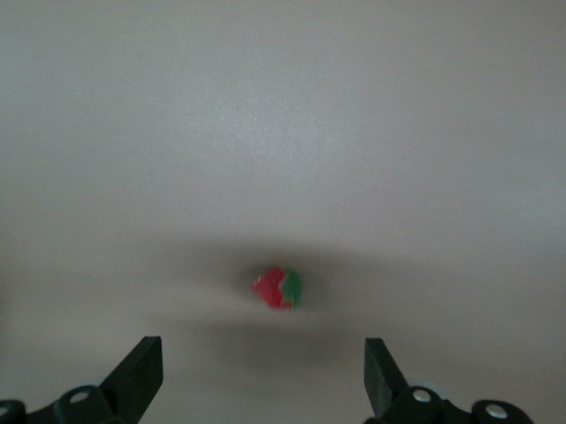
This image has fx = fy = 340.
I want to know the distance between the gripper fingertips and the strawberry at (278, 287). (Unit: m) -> 0.079 m
